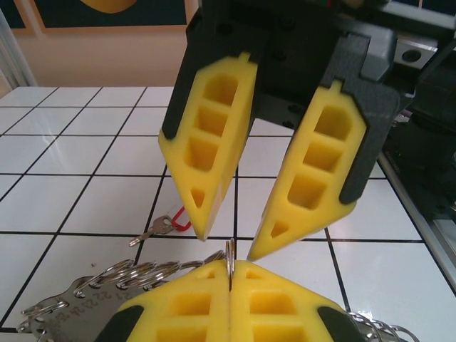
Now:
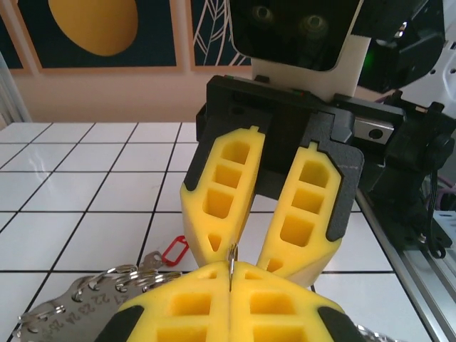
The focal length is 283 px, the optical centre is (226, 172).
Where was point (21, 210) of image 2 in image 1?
[26, 173]
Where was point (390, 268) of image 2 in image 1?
[418, 237]
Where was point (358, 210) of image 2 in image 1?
[383, 177]
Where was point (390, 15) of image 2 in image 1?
moved
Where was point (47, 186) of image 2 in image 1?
[53, 149]
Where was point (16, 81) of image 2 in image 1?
[19, 42]
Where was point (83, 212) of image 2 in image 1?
[89, 176]
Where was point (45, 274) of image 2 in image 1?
[51, 237]
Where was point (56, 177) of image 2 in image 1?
[62, 140]
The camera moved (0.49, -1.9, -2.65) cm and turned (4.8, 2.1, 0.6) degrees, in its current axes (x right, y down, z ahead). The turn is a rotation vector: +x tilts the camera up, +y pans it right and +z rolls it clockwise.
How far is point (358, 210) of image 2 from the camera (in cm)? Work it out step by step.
Same point in image 1: (383, 177)
Lens distortion: small
With the camera's turn undone = (383, 177) rotated by (-4.8, -2.1, -0.6) degrees = (371, 199)
Disparity in x = 371 - 358 = 13 px
Pixels from centre = 371 - 226 = 145 px
Depth = (focal length * move right - pixels from centre * move ahead) / disparity = (283 * 0.49 - 145 * (-2.65)) / 13 = (138.67 - (-384.25)) / 13 = 522.92 / 13 = 40.2 cm
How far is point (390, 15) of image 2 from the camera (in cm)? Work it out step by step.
Same point in image 1: it moved, so can't triangulate
Estimated depth ~ 8.9 cm
